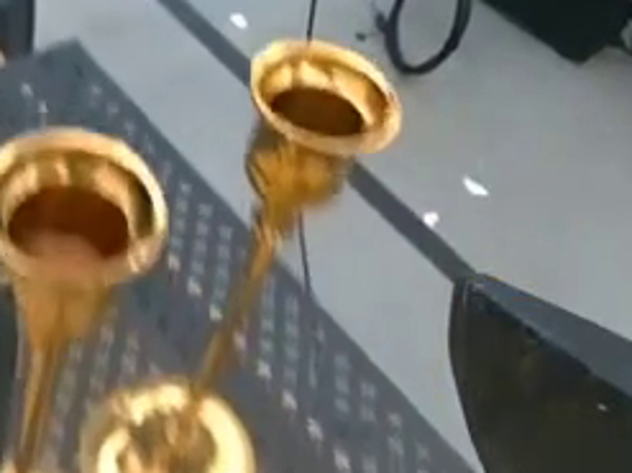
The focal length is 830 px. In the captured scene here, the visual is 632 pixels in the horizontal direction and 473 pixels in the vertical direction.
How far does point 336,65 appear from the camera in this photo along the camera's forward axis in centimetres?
18.7

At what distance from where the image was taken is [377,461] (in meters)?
0.35

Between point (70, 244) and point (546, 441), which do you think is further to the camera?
point (70, 244)

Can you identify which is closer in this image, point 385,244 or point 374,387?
point 374,387

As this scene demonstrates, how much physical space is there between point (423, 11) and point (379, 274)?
0.96 m

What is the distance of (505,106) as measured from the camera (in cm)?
221.9

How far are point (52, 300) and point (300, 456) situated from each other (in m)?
0.22

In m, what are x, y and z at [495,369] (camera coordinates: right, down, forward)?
(0.019, 0.015, 0.101)

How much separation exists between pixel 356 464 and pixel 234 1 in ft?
6.43

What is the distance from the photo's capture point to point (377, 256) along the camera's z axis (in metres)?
1.76

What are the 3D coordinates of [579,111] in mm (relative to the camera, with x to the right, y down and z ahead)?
(667, -332, 2295)

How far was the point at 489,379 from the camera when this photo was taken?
10.2cm

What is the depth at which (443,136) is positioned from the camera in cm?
206.6

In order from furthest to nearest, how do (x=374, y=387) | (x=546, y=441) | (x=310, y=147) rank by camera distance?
(x=374, y=387) > (x=310, y=147) > (x=546, y=441)

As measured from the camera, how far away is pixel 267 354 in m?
0.37

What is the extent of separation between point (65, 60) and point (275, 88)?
0.963 ft

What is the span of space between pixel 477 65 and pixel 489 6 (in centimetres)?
29.8

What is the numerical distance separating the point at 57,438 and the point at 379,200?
5.168 feet

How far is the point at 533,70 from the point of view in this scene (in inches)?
92.72

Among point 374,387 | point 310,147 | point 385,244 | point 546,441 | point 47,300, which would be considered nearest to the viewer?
point 546,441

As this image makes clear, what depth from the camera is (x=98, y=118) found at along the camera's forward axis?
0.42m

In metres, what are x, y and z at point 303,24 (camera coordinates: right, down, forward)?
(-0.039, -0.559, 2.181)

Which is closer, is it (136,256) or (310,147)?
(136,256)
